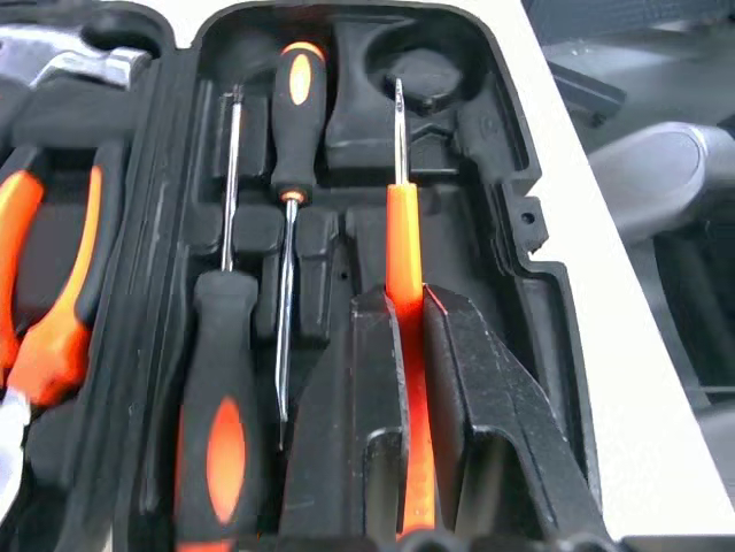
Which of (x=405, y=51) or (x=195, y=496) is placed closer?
(x=195, y=496)

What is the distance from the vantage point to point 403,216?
10.2cm

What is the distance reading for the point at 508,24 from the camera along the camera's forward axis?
0.257 meters

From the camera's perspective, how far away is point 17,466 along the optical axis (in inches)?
5.12

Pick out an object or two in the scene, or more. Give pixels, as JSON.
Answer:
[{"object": "slim red screwdriver", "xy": [402, 299]}]

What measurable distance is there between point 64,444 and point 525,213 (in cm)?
16.8

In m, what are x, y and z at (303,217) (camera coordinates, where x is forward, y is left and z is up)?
(0.169, 0.024, 0.022)

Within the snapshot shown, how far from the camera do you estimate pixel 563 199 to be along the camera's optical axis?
20.3 cm

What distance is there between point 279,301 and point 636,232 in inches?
12.93

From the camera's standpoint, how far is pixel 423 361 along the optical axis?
3.51 inches

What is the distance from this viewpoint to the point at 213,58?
20.3cm

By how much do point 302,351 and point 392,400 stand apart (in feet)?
0.332

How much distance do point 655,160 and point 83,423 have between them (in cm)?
41.5

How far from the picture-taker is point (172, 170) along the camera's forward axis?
171mm

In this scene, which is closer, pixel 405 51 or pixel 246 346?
pixel 246 346

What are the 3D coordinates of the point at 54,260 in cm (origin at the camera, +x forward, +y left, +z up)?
(16.2, 11.4, 0.6)

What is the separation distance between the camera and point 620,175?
0.381 meters
